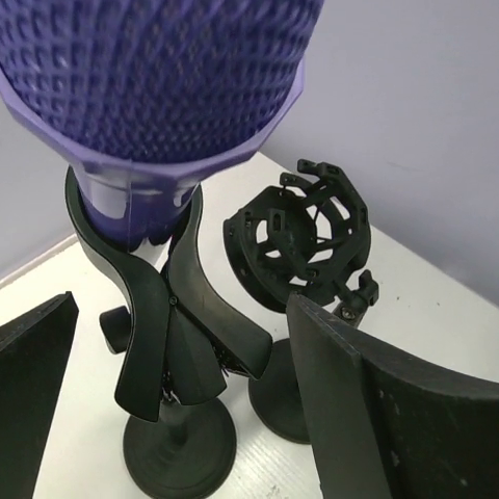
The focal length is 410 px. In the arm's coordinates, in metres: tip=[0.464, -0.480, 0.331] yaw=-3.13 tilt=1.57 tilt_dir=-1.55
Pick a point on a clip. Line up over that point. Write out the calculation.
Clip: pixel (164, 312)
Going straight down, the gripper lands at: (180, 305)
Error right in the picture ≈ -0.005 m
Error up in the picture ≈ -0.011 m
Picture right, in the arm's axes = (cos(yaw), sin(yaw)) = (cos(-3.13), sin(-3.13)) = (-1.000, -0.012)
Picture up, in the arm's axes = (-sin(yaw), cos(yaw)) = (0.012, -1.000)
Move = error right * picture right + error up * picture up = -0.005 * (-1.000, -0.012) + (-0.011) * (0.012, -1.000) = (0.005, 0.011) m
Target = tip + move = (0.464, -0.480) + (0.005, 0.011) = (0.469, -0.469) m
Distance to move = sqrt(0.005^2 + 0.011^2) = 0.012 m
Lined up before moving (within 0.02 m)? 0.012 < 0.02, so yes
